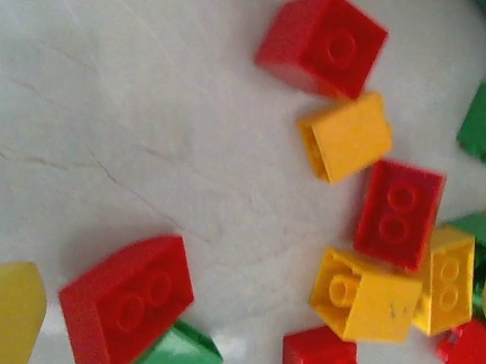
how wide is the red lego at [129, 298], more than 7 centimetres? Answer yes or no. No.
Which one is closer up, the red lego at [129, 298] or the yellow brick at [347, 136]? The red lego.
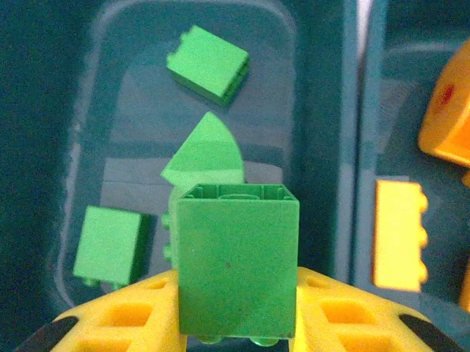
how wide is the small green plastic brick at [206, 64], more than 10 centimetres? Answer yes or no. No.
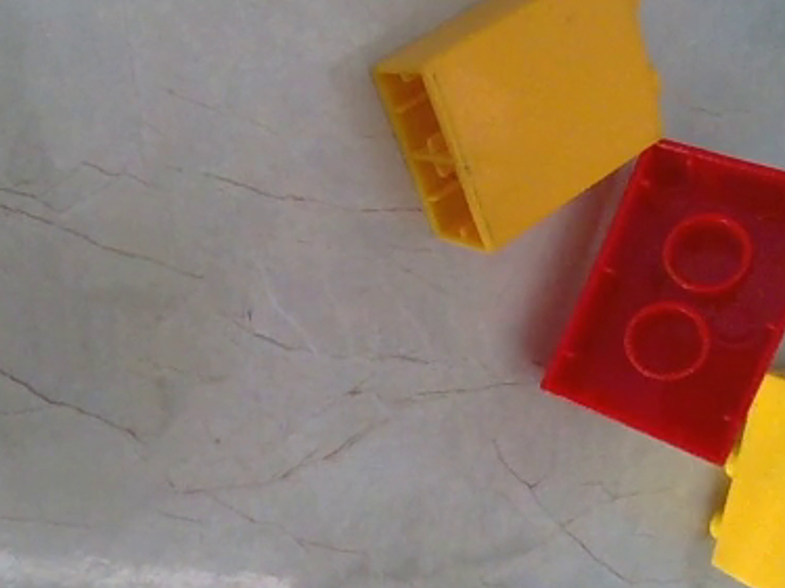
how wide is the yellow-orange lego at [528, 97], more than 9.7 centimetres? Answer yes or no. No.
